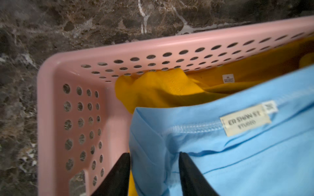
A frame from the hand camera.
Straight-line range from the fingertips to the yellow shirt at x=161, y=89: 6 centimeters.
